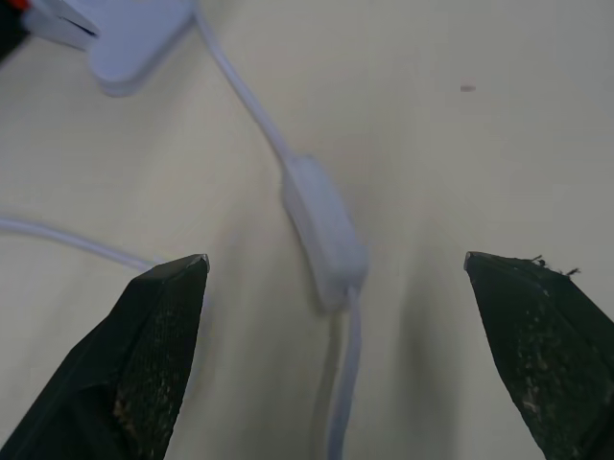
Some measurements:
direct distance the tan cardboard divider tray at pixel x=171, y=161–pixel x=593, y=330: not in the image
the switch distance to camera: 14 cm
